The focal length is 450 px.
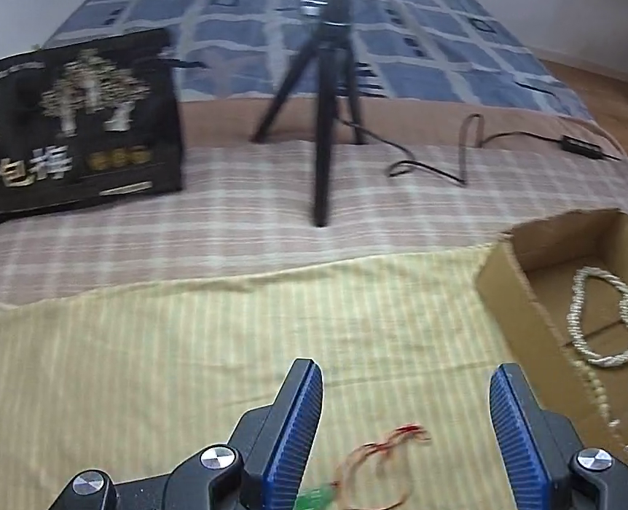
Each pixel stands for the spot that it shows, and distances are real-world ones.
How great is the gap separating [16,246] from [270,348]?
25.9 cm

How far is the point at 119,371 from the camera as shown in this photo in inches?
11.33

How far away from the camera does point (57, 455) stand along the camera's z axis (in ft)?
0.793

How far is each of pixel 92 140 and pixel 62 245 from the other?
3.65 inches

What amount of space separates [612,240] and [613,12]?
1.782 m

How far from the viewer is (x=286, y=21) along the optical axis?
2.456ft

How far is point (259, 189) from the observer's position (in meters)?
0.422

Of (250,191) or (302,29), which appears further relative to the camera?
(302,29)

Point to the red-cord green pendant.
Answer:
(356, 481)

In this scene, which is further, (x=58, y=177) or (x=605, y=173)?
(x=605, y=173)

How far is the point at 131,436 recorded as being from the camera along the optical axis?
26.0 centimetres

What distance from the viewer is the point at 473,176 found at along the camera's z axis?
18.26 inches

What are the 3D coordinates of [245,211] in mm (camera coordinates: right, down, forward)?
(-63, -39, 401)

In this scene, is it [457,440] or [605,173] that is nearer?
[457,440]

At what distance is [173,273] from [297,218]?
0.401 ft

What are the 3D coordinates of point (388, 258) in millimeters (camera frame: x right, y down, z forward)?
(61, 3, 367)

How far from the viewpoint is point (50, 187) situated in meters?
0.360

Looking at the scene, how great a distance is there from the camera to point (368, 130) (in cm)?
50.0
